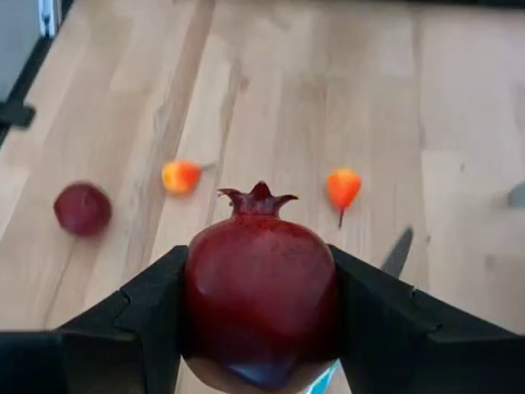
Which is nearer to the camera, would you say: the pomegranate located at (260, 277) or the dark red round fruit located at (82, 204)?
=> the pomegranate
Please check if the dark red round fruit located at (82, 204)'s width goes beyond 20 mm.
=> yep
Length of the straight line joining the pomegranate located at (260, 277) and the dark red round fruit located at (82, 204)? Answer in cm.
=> approx 23.6 cm
